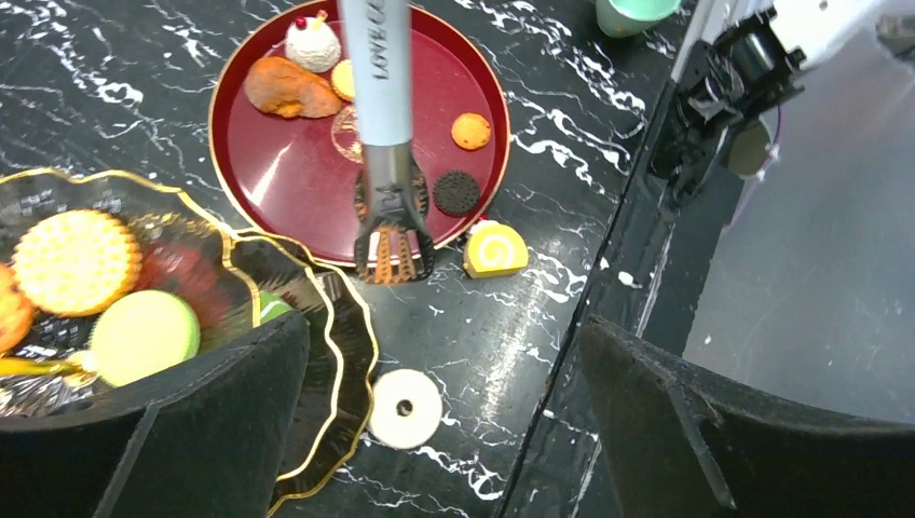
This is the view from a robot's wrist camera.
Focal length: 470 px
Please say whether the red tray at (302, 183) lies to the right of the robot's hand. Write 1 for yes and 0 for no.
0

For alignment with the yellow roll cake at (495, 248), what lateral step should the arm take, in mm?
48mm right, more or less.

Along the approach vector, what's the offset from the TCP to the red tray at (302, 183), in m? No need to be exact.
Something like 0.28m.

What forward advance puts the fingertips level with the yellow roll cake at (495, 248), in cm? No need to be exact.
Around 22cm forward.

